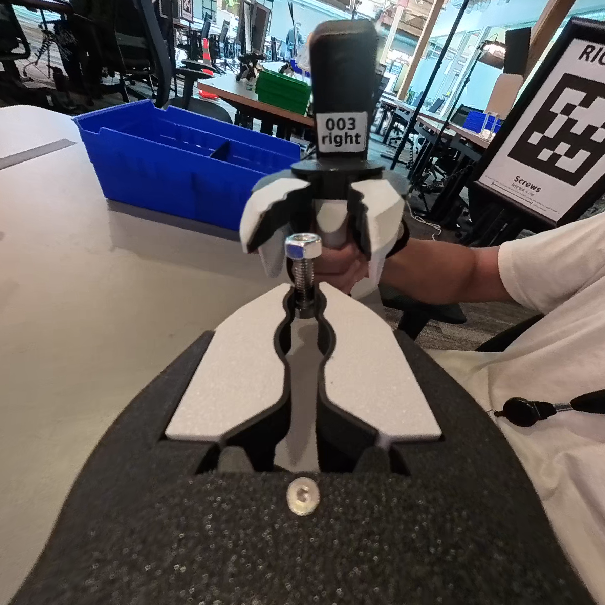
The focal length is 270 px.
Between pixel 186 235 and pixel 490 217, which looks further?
pixel 490 217

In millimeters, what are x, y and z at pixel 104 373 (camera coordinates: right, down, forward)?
(-166, 60, 230)

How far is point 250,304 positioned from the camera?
0.109m

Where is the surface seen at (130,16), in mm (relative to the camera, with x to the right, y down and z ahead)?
(-1581, -2623, 2579)

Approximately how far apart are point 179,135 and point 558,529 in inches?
29.95

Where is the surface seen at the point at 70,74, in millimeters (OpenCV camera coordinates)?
(-2265, -2218, 2745)

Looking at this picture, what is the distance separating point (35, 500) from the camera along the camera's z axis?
0.165 m

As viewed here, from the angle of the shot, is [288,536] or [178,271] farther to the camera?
[178,271]

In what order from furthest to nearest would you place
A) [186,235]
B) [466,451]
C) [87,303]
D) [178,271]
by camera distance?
[186,235] → [178,271] → [87,303] → [466,451]

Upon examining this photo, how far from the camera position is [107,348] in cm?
24.6

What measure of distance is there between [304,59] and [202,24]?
14.123 ft

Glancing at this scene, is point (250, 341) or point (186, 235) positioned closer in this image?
point (250, 341)

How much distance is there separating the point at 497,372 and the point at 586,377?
9.9 cm

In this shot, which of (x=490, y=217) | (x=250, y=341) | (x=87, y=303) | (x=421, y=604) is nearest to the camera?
(x=421, y=604)

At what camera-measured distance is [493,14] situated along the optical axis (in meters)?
4.460

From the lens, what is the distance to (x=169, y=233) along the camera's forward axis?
1.295 feet

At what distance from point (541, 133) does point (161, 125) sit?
76.3cm

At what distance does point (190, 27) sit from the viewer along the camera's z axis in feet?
12.760

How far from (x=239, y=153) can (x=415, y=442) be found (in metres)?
0.593

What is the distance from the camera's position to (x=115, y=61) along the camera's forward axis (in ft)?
8.737

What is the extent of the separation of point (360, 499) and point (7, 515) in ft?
0.750

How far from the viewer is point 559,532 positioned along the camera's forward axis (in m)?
0.251

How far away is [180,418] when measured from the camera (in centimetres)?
6.6
